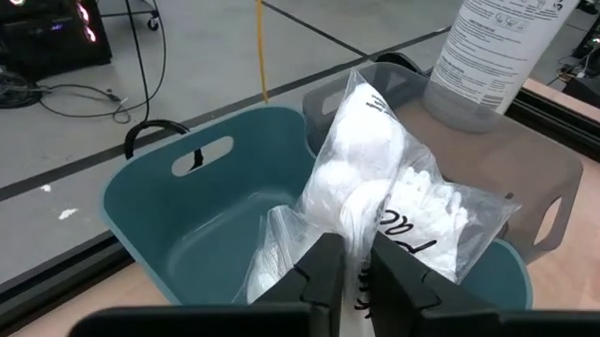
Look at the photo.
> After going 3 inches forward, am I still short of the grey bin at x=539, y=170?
yes
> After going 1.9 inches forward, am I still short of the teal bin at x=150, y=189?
yes
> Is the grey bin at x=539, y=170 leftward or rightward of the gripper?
Right!
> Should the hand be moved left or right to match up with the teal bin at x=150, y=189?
Left, I think.
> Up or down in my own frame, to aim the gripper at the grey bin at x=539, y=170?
The gripper should go down.
